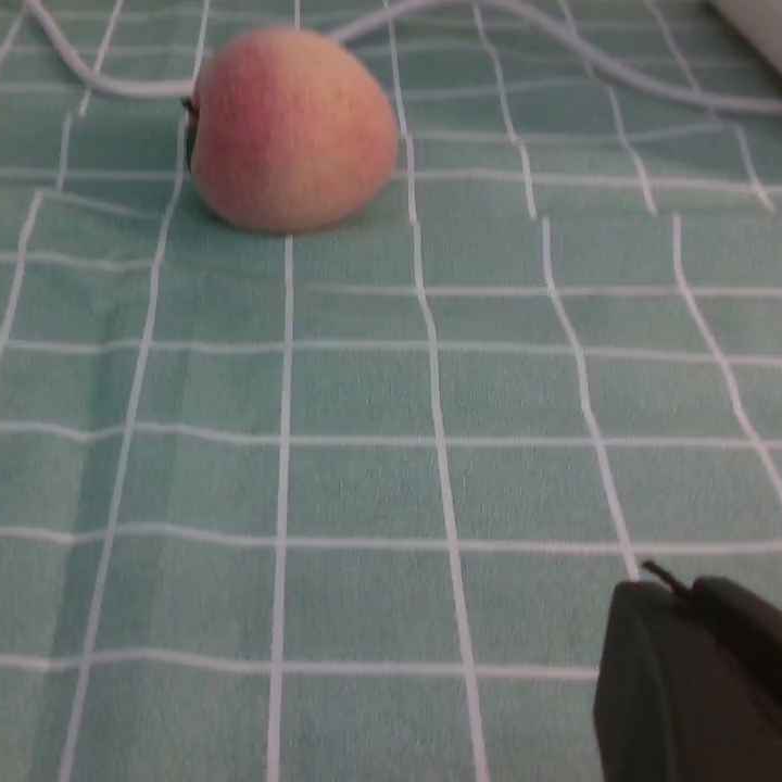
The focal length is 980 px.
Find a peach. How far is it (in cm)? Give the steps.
Position in the image: (293, 142)
Endpoints: (191, 129), (396, 129)
Span in pixels = 396 - 191 = 205 px
True span ≈ 7.4 cm
Distance from the camera = focal length × true span / span in pixels = 980 × 7.4 / 205 = 35.4 cm
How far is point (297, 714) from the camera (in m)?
0.229
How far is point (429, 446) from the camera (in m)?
0.296
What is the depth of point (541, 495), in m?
0.285
